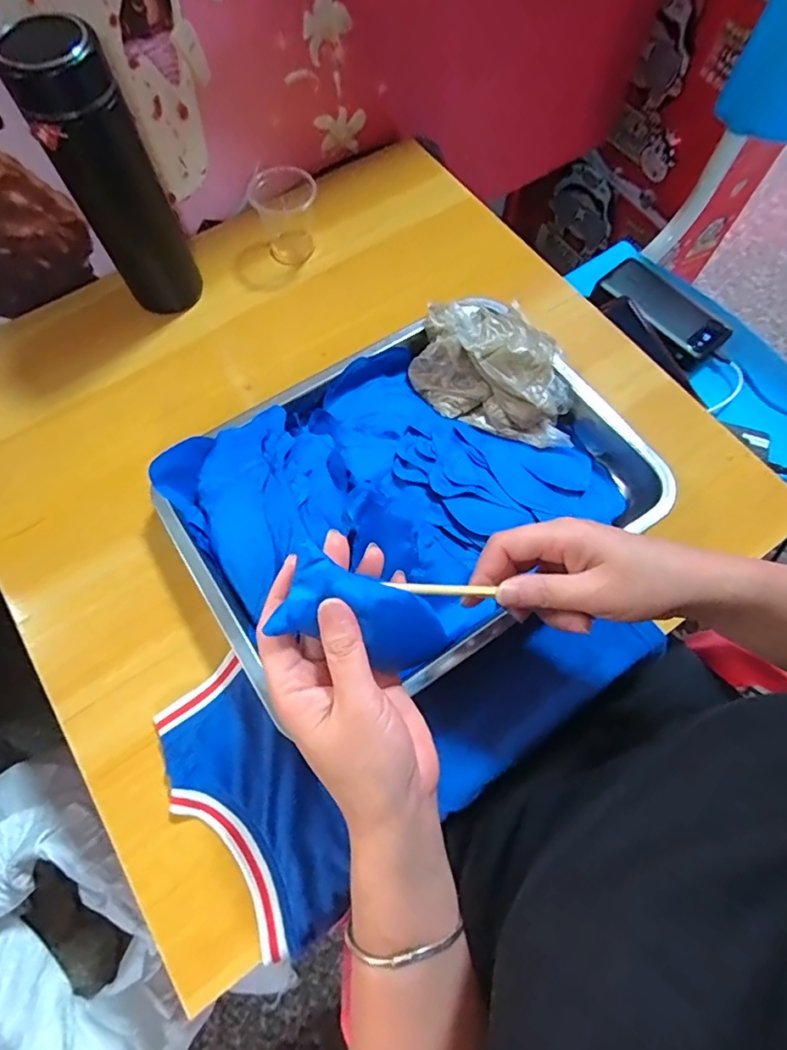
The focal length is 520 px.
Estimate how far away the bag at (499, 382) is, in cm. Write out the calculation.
Edge pixels: (411, 385), (568, 385)
True span: about 13.3 cm
Span in the image = 568 - 411 = 157 px
Distance from the camera = focal length * true span / span in the image = 520 * 13.3 / 157 = 44.1 cm
